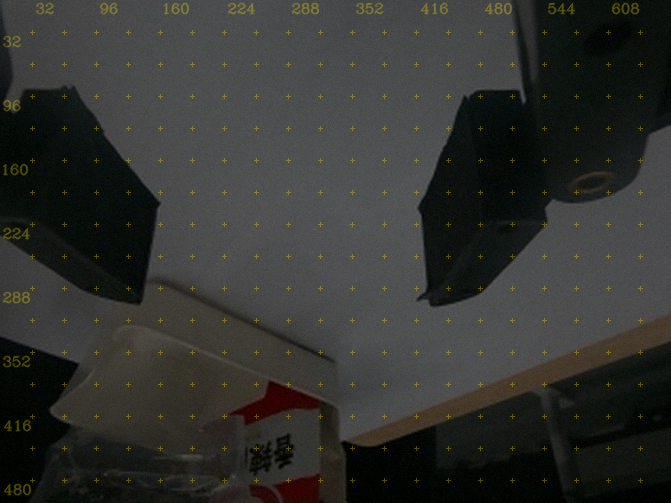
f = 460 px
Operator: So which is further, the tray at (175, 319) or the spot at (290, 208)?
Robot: The tray at (175, 319)
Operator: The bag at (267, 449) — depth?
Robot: 16.0 inches
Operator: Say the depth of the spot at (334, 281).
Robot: 14.5 inches
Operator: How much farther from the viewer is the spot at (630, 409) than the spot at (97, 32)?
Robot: 67.3 inches
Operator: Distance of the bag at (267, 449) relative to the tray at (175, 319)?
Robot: 5.8 inches
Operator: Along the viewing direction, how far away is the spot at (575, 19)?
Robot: 1.8 inches
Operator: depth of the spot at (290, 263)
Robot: 13.9 inches
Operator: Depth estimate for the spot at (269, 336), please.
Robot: 16.5 inches
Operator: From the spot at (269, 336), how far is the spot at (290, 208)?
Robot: 6.1 inches
